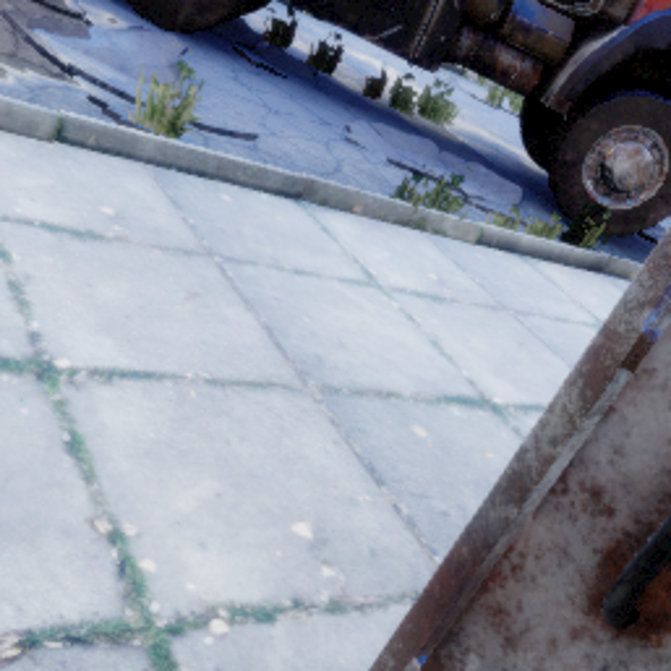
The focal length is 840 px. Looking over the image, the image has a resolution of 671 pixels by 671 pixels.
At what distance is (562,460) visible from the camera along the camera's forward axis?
1.57 metres

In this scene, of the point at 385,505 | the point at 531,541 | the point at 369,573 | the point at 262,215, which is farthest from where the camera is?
the point at 262,215

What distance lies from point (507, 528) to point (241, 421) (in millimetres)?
1280

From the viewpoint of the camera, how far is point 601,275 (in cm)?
692

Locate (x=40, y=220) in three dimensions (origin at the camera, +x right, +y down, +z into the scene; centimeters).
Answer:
(-119, -45, 337)

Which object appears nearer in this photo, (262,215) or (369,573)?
(369,573)

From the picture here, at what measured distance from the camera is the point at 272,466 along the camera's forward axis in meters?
2.58

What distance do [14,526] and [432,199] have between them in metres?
4.26

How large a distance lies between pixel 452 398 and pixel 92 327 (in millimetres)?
1569

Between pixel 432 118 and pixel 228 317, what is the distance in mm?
7264

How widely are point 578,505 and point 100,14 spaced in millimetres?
7134

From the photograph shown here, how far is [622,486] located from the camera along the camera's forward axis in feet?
2.87

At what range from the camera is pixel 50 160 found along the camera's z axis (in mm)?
3974

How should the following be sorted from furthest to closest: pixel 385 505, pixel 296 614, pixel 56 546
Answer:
pixel 385 505, pixel 296 614, pixel 56 546

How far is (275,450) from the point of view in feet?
8.73

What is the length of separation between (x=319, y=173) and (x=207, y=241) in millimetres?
2099

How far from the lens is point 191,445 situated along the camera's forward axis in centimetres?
249

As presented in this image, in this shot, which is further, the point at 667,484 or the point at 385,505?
the point at 385,505

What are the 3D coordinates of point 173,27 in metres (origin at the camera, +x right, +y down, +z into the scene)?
(-1.46, -2.69, 7.66)

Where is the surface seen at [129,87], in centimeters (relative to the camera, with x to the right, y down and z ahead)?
(-138, -162, 568)

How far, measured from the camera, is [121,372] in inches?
105

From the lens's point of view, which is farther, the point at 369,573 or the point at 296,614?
the point at 369,573

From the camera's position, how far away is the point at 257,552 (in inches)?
86.4
